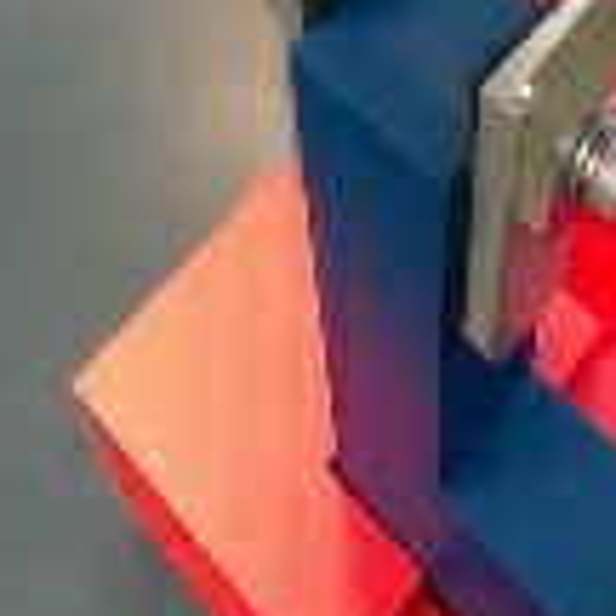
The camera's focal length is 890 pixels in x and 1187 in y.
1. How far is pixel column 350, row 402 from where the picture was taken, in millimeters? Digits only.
181
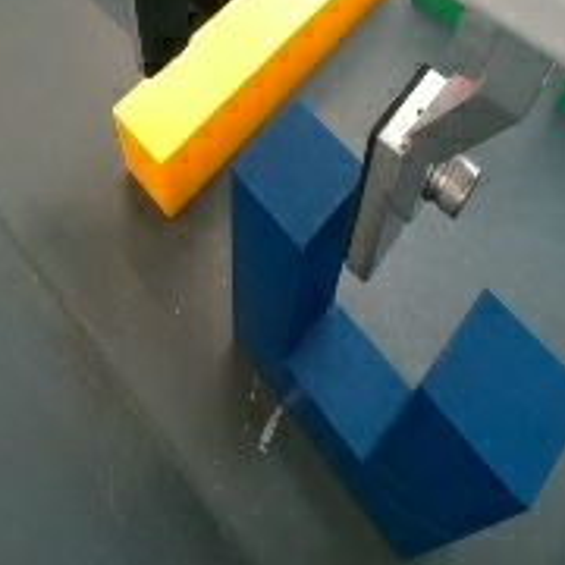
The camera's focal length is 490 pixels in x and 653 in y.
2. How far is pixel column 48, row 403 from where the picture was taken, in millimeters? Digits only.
182
